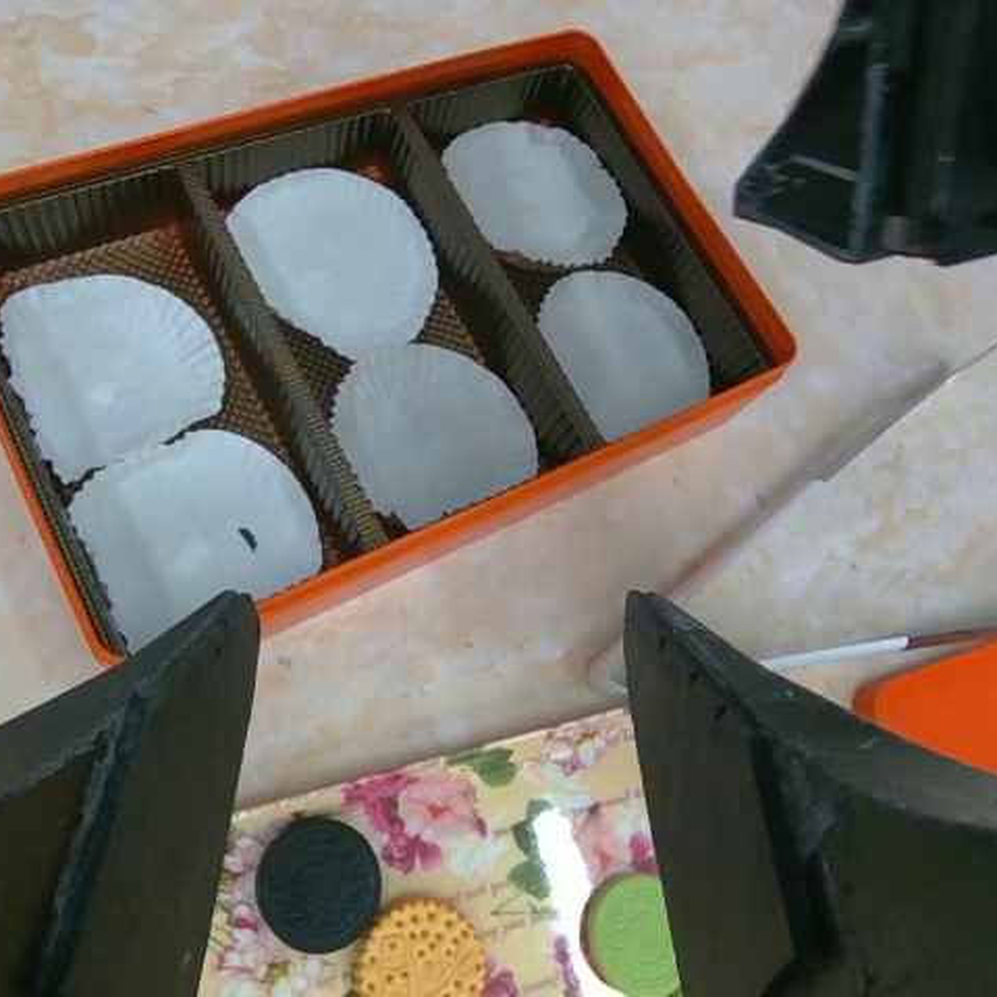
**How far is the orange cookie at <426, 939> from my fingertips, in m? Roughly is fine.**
0.23 m

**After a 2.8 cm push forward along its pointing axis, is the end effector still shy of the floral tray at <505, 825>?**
yes

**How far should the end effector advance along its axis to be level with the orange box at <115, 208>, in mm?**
266 mm

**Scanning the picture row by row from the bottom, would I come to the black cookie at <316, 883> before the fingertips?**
yes

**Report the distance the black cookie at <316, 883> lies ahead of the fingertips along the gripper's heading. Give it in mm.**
22 mm

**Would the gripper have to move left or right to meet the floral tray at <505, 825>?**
right

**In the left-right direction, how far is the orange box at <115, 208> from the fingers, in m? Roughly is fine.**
left by 0.14 m

